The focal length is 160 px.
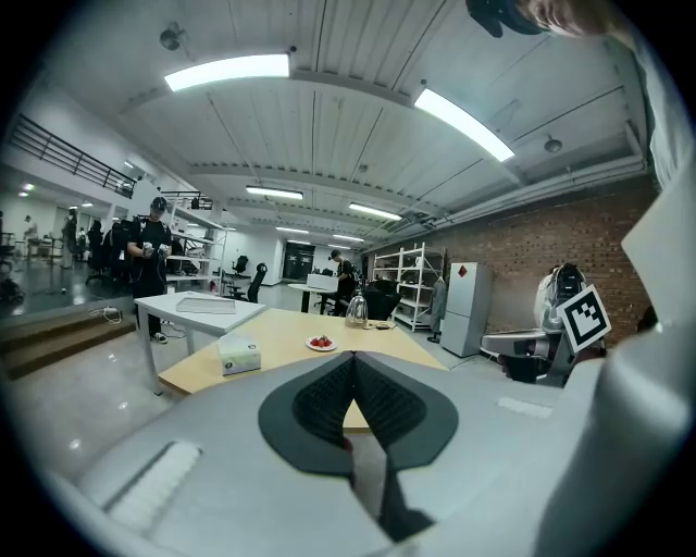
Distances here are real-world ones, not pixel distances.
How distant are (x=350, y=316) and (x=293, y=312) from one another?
46.1cm

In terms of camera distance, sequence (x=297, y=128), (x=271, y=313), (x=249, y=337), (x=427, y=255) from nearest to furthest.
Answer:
(x=249, y=337), (x=271, y=313), (x=297, y=128), (x=427, y=255)

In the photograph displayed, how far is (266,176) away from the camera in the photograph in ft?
8.30

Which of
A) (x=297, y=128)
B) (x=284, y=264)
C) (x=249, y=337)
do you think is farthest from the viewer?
(x=284, y=264)

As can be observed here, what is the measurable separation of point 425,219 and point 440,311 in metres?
2.26

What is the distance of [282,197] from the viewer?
3.83 m

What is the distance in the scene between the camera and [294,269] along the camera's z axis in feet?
17.61

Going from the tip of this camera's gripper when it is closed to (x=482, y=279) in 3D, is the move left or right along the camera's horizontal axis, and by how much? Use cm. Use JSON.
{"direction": "right", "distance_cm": 206.6}

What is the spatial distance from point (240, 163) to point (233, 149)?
42.1 centimetres

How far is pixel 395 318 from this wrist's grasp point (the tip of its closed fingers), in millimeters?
4491

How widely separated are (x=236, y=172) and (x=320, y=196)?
73.90 inches

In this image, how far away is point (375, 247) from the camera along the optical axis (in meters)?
5.43

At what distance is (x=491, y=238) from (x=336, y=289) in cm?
299.9

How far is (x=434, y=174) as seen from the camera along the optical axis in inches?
89.64

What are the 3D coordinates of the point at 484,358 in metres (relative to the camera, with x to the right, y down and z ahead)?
(2.212, 1.402, 2.069)

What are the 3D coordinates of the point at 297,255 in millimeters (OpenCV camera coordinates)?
(-1768, -619, 5406)

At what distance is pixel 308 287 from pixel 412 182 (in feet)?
8.86

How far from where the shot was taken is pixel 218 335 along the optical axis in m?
0.67

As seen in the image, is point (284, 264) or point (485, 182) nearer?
point (485, 182)

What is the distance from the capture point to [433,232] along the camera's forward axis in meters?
3.94

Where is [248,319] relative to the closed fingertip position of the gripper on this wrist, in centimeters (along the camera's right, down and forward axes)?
(-63.5, 23.3, 79.7)

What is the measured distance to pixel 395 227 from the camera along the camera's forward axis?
453.7 cm

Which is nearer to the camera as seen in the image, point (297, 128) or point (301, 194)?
point (297, 128)

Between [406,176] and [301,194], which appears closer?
[406,176]

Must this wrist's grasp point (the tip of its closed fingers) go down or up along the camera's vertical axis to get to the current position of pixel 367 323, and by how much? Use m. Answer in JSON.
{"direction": "down", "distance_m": 0.296}

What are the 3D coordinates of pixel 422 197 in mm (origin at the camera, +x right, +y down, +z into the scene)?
(1507, -1573, 3066)

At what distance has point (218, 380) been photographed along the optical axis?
0.35 meters
